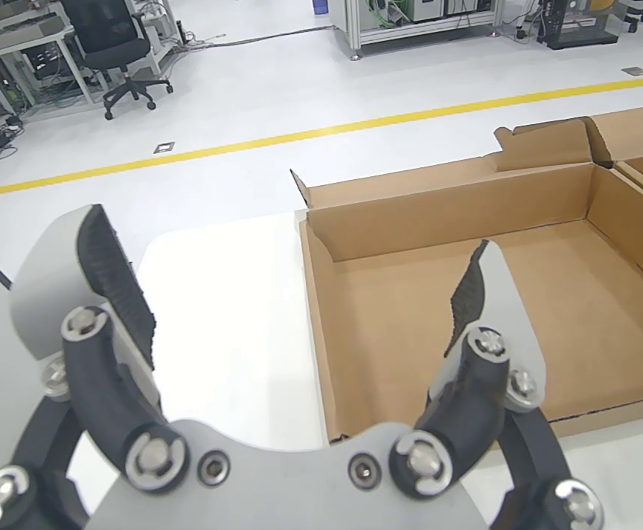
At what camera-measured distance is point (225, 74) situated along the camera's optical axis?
2904 mm

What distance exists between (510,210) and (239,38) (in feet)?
13.720

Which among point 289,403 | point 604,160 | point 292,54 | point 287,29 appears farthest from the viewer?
point 287,29

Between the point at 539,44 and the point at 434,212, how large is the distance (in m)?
3.077

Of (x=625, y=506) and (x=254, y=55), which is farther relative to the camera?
(x=254, y=55)

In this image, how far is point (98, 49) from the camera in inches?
97.37

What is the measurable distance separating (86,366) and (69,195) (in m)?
2.323

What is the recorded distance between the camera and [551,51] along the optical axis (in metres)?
2.429

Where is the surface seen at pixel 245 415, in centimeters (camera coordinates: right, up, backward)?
(-6.7, -13.0, -31.9)

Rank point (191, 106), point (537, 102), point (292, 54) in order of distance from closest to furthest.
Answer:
point (537, 102), point (191, 106), point (292, 54)

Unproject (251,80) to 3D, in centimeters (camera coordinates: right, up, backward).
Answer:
(-56.4, 151.3, -273.0)

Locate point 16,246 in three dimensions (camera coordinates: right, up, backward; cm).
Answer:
(-154.1, 8.0, -162.7)

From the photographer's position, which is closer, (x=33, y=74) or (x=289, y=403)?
(x=289, y=403)

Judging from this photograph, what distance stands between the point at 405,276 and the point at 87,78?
12.836ft

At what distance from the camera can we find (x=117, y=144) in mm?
2267

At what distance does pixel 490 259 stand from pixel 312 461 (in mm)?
81

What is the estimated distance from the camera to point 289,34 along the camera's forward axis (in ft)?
11.302

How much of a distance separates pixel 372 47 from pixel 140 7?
6.841 ft

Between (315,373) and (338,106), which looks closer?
(315,373)

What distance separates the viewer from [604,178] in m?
0.370

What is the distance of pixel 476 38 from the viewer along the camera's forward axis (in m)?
2.736

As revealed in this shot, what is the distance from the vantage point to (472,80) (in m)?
2.259

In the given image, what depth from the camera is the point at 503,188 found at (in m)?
0.383
